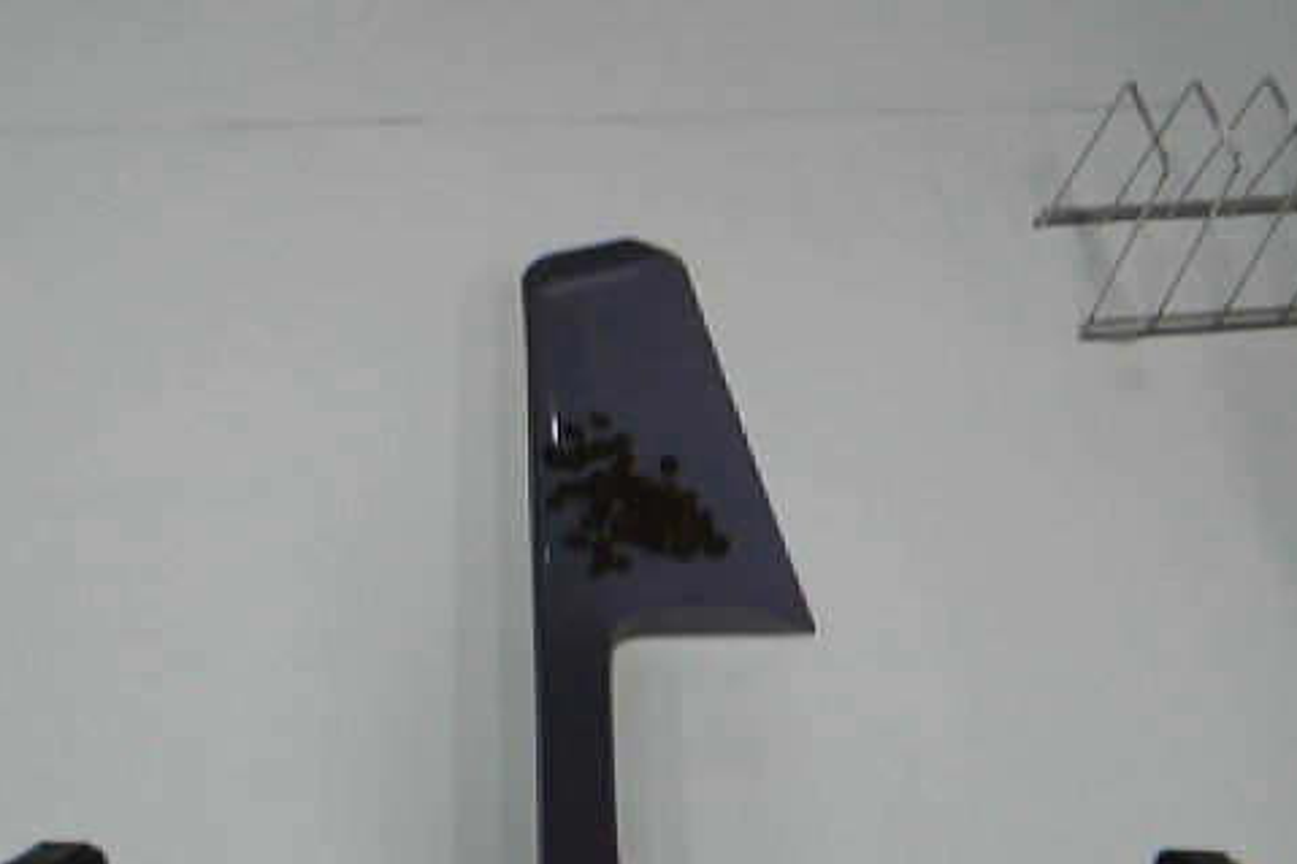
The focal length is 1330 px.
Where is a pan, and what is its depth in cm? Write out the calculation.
Location: (653, 350)
Endpoints: (536, 611), (806, 603)
Size in the image = sqrt((806 - 536)^2 + (611 - 603)^2) = 270 px
Real size ≈ 11.3 cm
Depth = focal length * real size / size in the image = 1330 * 11.3 / 270 = 55.7 cm
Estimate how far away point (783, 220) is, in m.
0.671
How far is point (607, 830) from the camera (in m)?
0.487
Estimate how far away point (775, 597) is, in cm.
55.5
